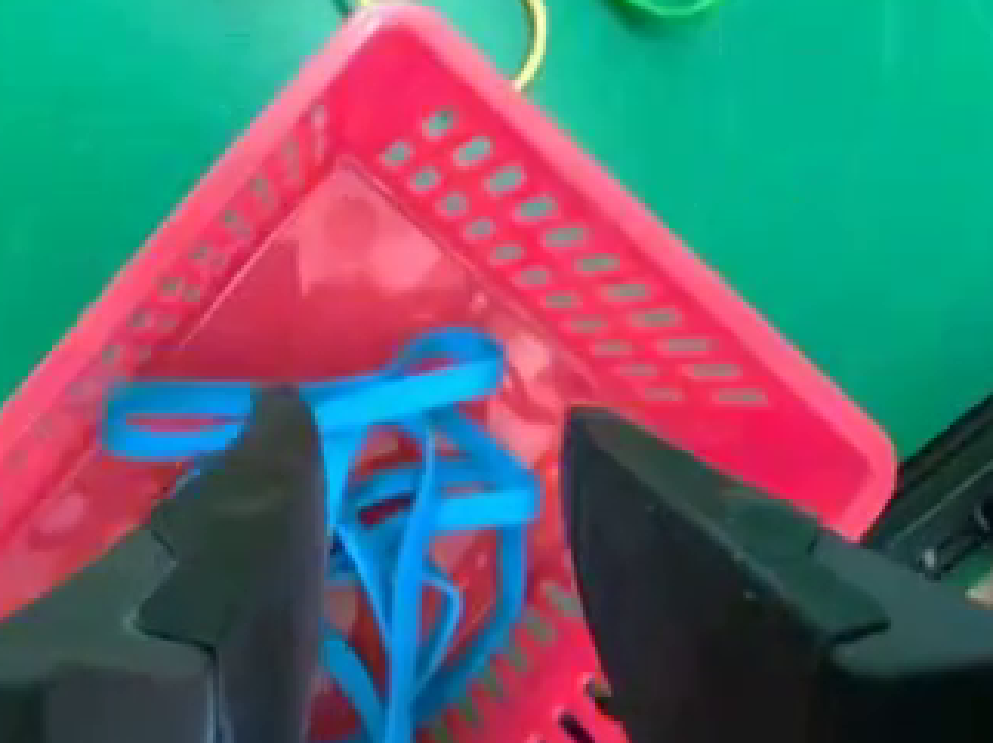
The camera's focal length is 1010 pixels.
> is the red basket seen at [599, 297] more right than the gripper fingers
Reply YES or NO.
YES.
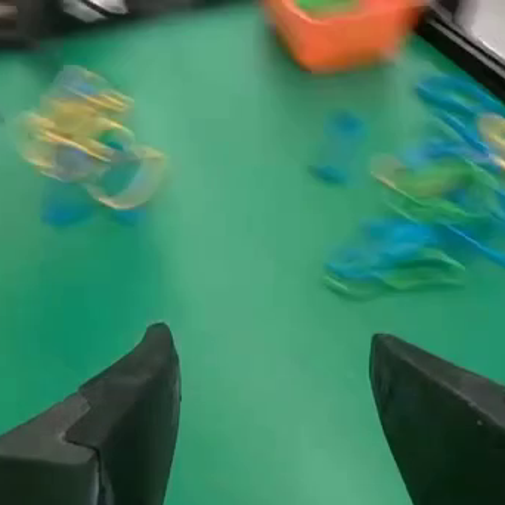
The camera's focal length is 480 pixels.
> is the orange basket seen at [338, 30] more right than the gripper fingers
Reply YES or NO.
YES.
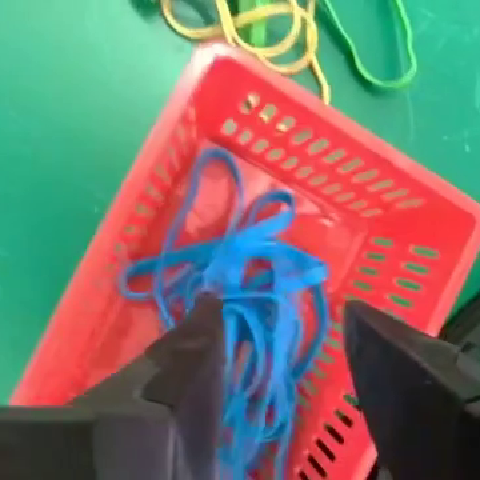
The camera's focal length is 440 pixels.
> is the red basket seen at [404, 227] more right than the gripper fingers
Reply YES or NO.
YES.
